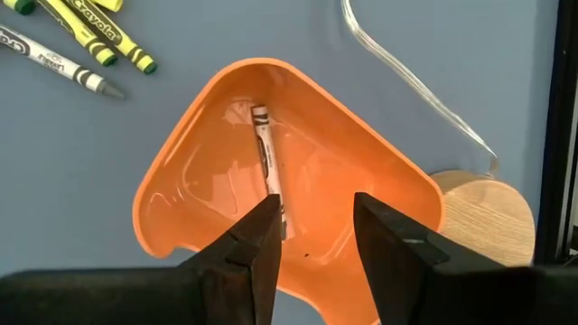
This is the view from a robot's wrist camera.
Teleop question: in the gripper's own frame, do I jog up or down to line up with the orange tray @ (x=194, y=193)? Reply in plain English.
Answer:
In the gripper's frame, pointing straight at the orange tray @ (x=194, y=193) requires the gripper to move down.
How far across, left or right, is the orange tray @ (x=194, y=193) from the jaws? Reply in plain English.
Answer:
Centering the tool tip on the orange tray @ (x=194, y=193) calls for a sideways translation of 6.9 centimetres left.
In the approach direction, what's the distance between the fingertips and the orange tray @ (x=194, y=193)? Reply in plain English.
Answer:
Measured along the approach axis, the fingertips are short of the orange tray @ (x=194, y=193) by 6.8 centimetres.
